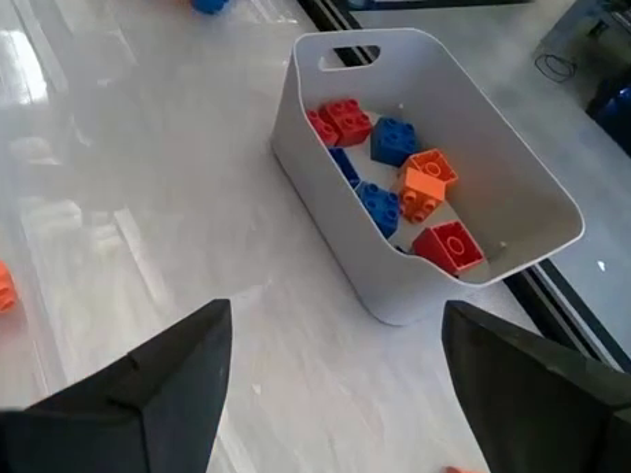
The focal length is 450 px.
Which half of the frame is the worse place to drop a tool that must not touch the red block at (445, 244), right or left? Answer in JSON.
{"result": "right"}
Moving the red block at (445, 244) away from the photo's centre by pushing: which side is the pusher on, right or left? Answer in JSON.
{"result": "left"}
